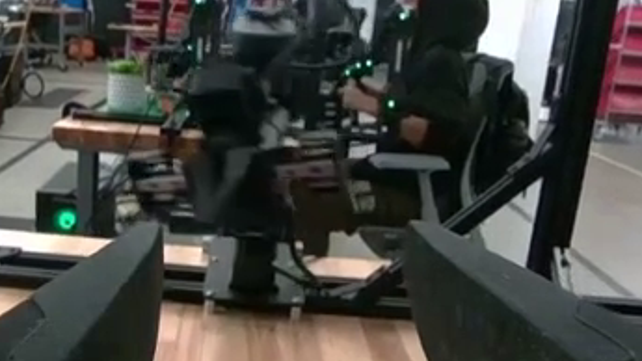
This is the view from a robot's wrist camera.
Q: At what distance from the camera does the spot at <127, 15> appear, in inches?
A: 216.6 inches
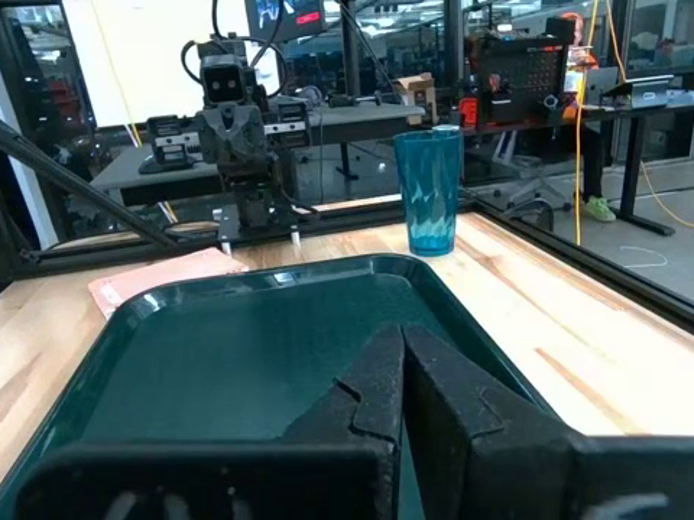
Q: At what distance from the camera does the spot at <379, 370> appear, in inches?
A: 3.1 inches
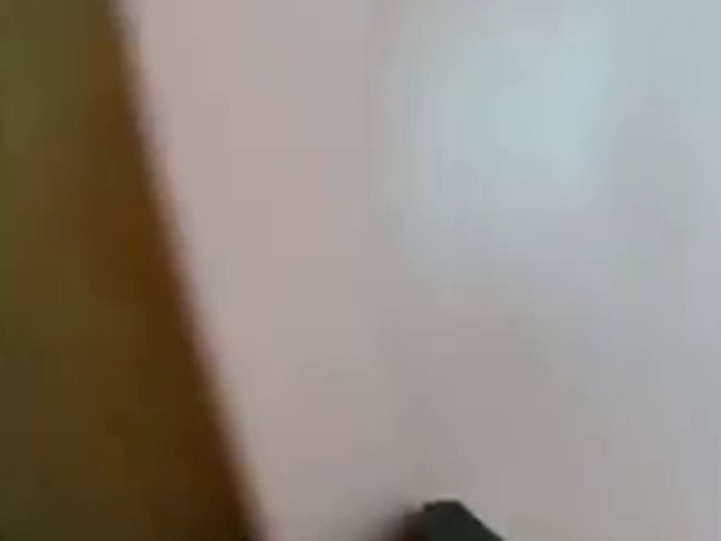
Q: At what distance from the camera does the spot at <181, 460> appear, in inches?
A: 4.1 inches
